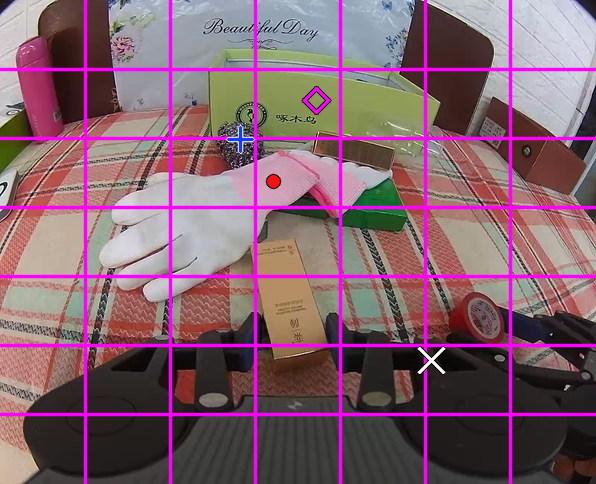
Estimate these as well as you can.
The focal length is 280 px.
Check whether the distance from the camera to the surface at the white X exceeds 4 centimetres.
Yes.

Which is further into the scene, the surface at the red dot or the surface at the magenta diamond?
The surface at the magenta diamond.

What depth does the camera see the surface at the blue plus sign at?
24.0 centimetres.

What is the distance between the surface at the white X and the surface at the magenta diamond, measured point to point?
28.3 centimetres.

